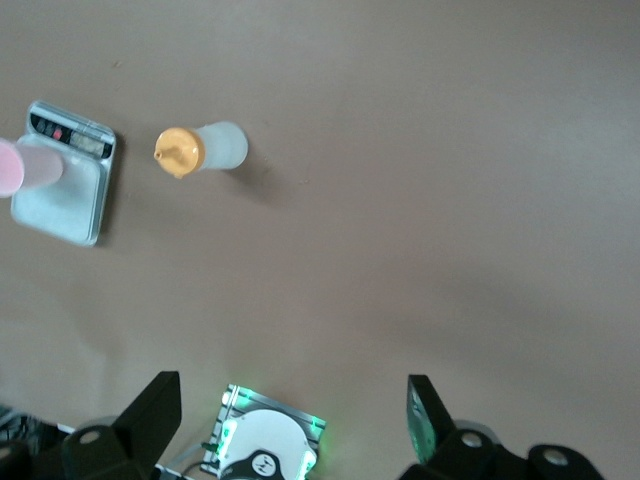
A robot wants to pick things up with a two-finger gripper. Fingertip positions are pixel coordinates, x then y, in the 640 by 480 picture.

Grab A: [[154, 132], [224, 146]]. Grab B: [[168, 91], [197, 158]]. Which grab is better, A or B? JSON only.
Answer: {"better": "A", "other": "finger_hits_object"}

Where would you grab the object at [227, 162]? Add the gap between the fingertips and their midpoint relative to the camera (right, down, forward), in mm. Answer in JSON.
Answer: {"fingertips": [[183, 118], [196, 182]], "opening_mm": 74, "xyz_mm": [-157, -107, 457]}

